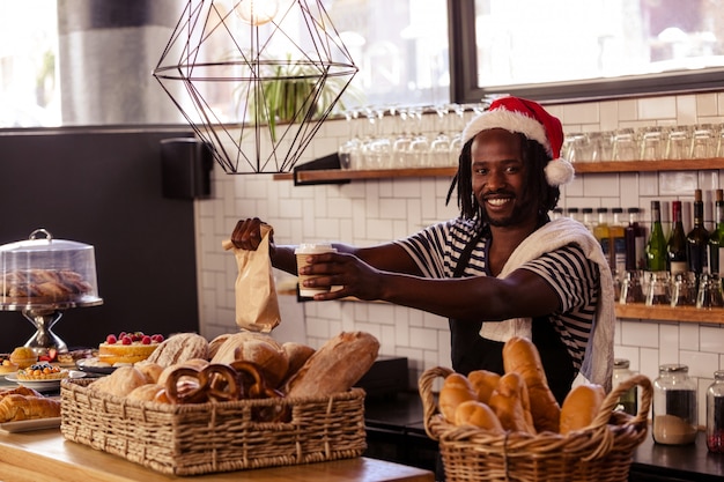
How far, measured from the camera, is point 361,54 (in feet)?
19.3

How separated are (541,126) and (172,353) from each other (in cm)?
115

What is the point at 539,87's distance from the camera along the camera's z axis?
5199 millimetres

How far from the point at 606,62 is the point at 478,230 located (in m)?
1.98

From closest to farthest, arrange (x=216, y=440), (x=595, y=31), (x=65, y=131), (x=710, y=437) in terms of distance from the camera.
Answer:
(x=216, y=440), (x=710, y=437), (x=595, y=31), (x=65, y=131)

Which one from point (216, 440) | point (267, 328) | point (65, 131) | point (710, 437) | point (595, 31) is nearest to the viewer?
point (216, 440)

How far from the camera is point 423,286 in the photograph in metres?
2.78

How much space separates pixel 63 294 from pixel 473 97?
2.10 meters

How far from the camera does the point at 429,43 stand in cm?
563

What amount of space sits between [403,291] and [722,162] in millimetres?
1774

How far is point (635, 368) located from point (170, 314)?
9.00 feet

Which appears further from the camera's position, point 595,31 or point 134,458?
point 595,31

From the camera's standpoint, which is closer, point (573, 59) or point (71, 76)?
point (573, 59)

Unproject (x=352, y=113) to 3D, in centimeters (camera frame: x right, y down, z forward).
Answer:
(-4, -58, 536)

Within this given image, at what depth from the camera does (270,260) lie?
3.04 meters

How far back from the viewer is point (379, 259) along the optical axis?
11.4 ft

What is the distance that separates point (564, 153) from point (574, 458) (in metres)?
2.63

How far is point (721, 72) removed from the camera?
15.0 feet

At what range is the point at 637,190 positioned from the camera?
457 cm

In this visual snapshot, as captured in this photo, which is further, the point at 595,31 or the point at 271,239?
the point at 595,31

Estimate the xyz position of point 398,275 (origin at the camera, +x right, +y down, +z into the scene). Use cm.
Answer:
(8, 8, 276)

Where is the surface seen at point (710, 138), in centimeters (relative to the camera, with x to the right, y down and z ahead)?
(122, -36, 414)

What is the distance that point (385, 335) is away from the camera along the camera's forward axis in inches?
220
